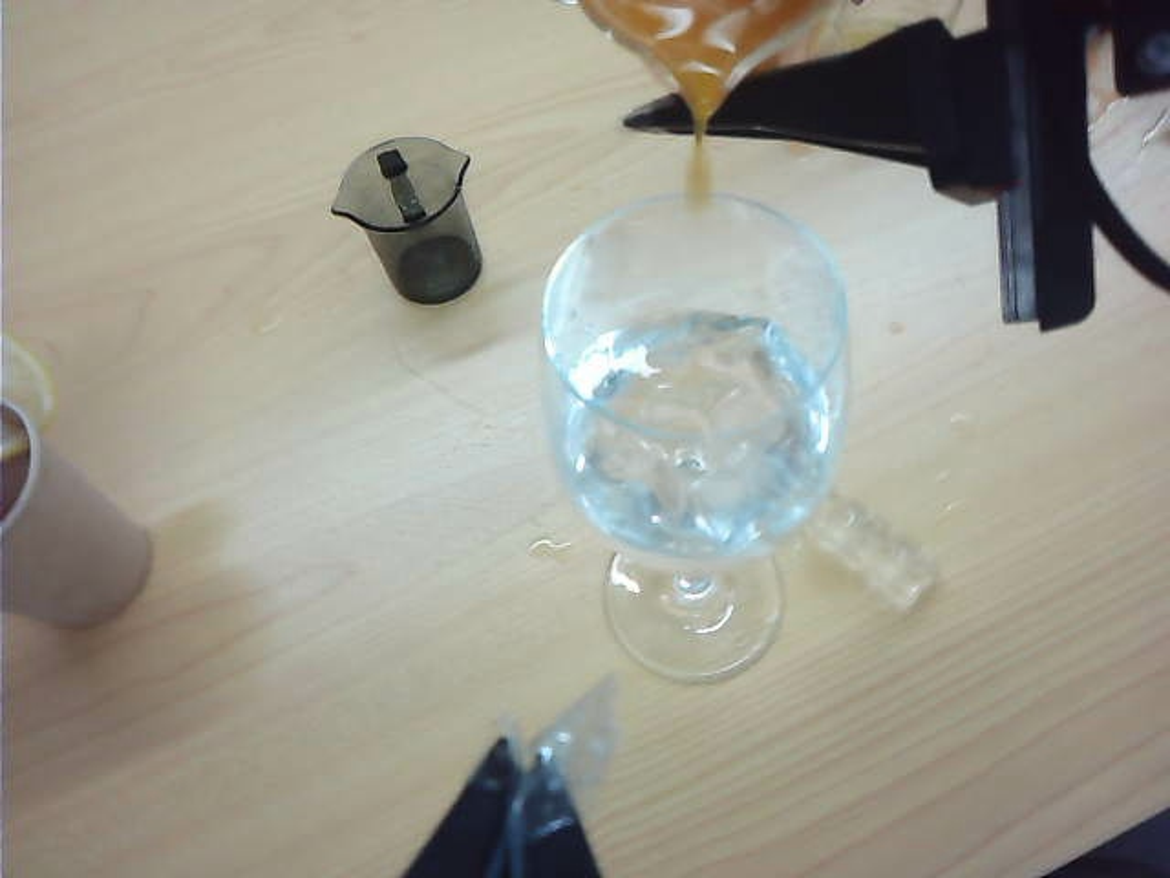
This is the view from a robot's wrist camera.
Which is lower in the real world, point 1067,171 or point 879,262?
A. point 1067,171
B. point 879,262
B.

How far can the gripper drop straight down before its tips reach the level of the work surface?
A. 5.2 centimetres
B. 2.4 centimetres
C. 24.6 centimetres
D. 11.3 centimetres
C.

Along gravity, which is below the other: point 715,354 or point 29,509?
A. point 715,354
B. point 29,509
B.

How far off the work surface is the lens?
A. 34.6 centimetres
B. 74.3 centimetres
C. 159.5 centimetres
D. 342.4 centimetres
A.

